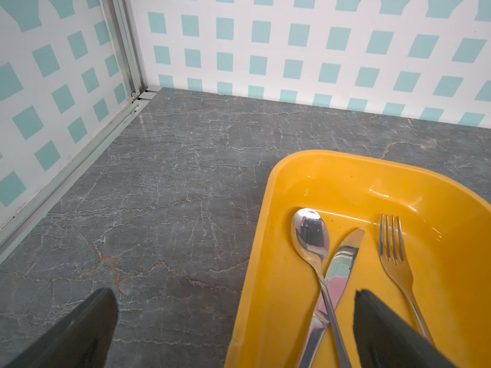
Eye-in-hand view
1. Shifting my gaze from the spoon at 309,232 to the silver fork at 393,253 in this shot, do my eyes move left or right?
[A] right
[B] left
A
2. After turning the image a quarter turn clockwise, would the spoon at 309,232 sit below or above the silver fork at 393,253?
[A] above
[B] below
A
